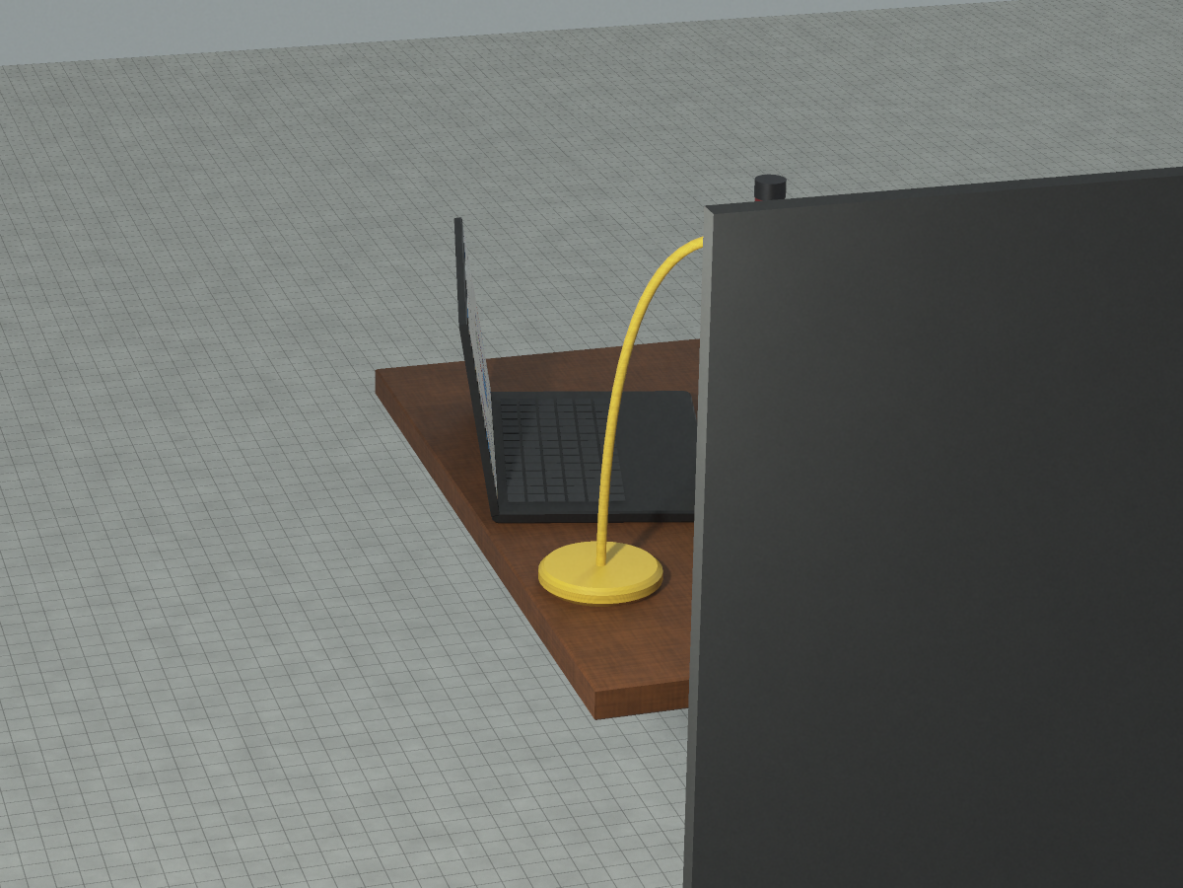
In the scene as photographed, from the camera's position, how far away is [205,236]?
6.075m

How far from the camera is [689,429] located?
3.170 m

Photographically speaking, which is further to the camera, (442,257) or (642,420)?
(442,257)

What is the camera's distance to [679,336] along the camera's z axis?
220.72 inches

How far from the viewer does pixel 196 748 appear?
414.8 cm

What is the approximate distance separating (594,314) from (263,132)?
1296mm

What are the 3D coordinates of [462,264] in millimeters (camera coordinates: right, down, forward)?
(-124, -172, 3051)

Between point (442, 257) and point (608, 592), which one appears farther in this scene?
point (442, 257)

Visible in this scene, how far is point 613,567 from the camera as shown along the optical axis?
9.336 feet

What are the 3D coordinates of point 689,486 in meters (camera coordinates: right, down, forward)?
(0.094, 0.041, 3.035)

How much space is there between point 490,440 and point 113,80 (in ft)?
13.896

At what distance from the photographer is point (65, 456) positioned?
505.5 centimetres

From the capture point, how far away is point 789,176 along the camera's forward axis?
6.491 meters

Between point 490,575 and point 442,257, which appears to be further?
point 442,257

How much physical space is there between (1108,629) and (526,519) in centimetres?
70.1

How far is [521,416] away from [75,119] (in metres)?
3.789

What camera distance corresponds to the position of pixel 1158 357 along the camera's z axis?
7.782 feet

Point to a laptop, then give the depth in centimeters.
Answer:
[566,441], 313.3 centimeters
